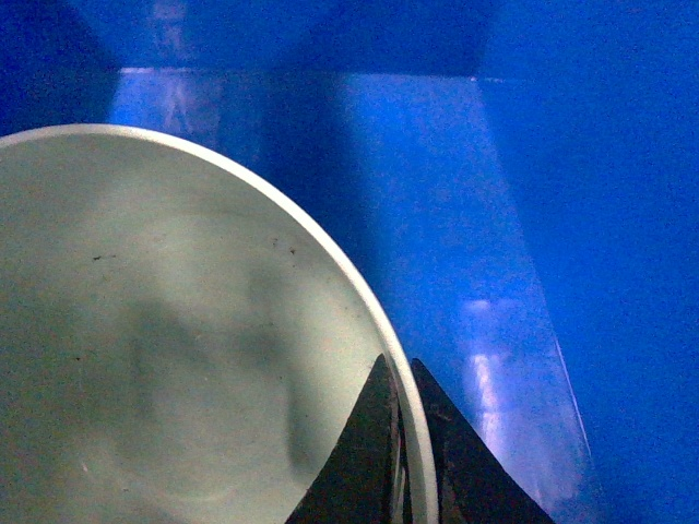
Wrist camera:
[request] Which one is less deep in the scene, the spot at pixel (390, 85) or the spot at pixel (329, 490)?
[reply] The spot at pixel (329, 490), by the look of it.
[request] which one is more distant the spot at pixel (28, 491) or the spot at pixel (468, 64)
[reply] The spot at pixel (468, 64) is further.
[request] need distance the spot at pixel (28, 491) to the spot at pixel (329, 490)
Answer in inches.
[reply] Somewhere around 3.5 inches.
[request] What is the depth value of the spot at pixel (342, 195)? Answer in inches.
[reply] About 11.5 inches from the camera.
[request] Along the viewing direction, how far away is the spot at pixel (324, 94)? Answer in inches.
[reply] Roughly 13.2 inches.
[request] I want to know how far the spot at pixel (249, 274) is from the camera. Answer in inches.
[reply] 4.4 inches, roughly.
